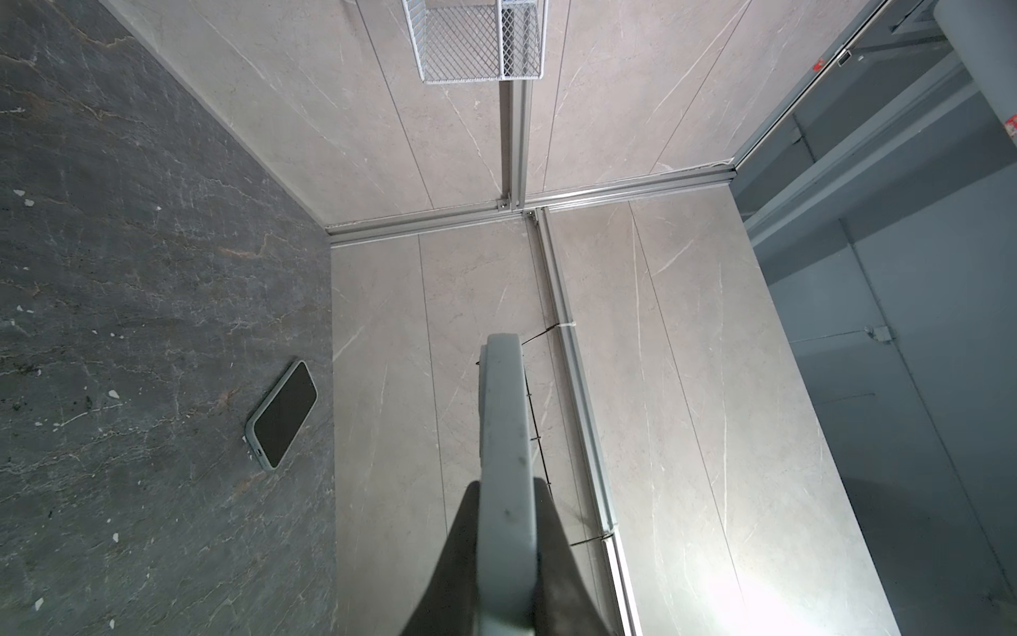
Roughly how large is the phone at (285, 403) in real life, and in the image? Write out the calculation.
True size ≈ 14.7 cm
Opposite edges: (255, 456), (307, 367)
Apparent size = √((307 - 255)² + (456 - 367)²) = 103 px
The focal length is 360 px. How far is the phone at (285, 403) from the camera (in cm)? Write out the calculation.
Depth = focal length · true size / apparent size = 360 · 14.7 / 103 = 51.4 cm
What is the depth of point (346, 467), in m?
0.694
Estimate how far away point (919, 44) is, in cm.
149.0
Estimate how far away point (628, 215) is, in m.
0.842
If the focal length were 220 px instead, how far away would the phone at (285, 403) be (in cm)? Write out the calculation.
Depth = focal length · true size / apparent size = 220 · 14.7 / 103 = 31.4 cm
